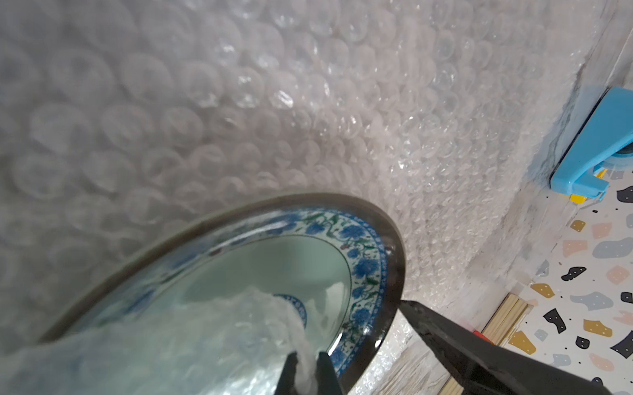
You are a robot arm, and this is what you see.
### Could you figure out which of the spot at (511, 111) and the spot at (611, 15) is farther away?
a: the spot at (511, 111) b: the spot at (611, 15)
b

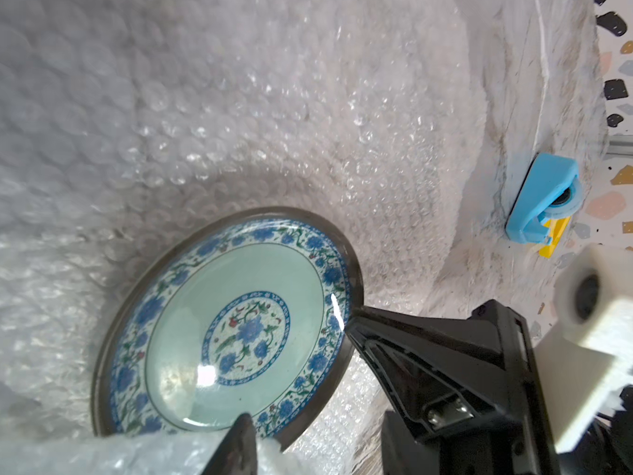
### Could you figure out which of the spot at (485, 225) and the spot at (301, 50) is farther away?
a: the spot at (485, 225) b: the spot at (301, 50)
a

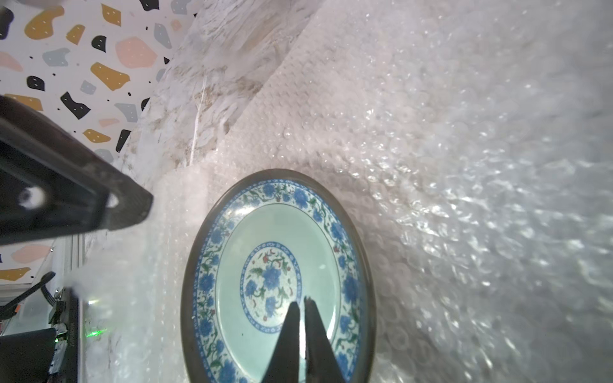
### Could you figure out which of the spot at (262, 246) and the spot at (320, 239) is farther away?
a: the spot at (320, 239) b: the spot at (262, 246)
b

